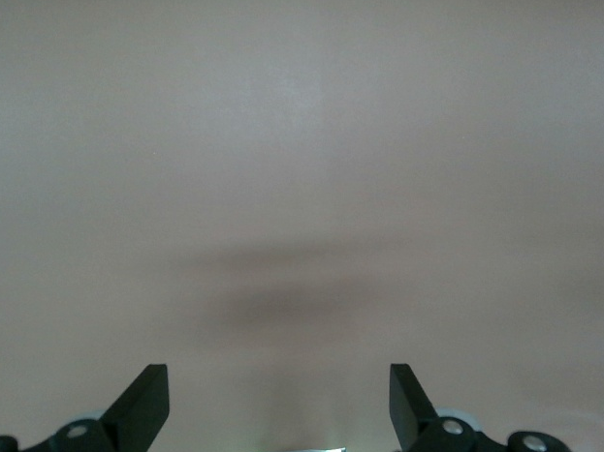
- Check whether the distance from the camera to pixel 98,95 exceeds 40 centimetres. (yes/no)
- yes
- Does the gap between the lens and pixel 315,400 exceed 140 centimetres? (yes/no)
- no
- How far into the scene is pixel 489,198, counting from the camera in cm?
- 61.5 centimetres
